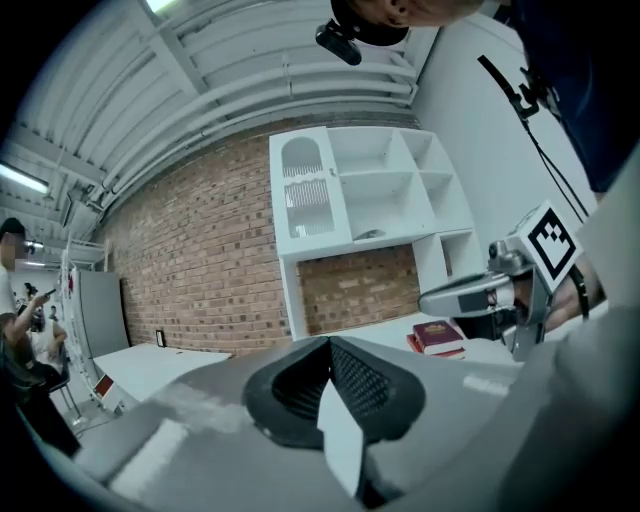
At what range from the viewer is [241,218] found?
911 millimetres

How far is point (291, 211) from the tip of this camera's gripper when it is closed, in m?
0.552

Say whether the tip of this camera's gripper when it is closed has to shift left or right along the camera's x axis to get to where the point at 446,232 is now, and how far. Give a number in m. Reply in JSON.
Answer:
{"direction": "right", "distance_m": 0.539}

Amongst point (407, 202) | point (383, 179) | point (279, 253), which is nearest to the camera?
point (279, 253)

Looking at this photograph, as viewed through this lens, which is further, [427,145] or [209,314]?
[209,314]

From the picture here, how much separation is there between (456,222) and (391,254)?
423 millimetres

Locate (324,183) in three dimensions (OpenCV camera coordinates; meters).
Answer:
(0.004, -0.317, 0.592)

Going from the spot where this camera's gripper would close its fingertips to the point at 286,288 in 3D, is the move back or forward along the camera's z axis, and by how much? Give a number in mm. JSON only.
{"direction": "forward", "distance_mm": 455}

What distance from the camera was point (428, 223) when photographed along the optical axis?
602 millimetres

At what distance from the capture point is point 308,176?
0.592 metres

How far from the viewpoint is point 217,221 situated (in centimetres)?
91.7

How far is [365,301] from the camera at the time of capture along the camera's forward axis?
0.840 m

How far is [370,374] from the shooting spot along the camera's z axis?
62mm

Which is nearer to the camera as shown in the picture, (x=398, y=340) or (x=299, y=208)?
(x=299, y=208)

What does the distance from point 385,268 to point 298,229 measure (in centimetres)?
56.8

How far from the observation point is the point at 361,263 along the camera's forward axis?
861 millimetres

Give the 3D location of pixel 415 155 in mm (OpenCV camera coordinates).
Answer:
(621, -702, 809)

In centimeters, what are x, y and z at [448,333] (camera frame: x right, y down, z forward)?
(50.3, 30.1, 46.7)

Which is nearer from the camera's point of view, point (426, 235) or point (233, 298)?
point (426, 235)

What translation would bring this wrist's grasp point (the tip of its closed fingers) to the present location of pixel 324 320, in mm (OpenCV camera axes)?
(-2, 304, 726)

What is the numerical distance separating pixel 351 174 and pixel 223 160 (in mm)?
1109

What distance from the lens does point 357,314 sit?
834 millimetres

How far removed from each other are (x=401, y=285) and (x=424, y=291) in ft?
0.473

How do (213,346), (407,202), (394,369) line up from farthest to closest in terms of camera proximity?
(213,346)
(407,202)
(394,369)

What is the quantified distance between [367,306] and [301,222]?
23.66 inches

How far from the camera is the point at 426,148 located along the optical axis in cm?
73.4

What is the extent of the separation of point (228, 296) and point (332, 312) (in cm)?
66.6
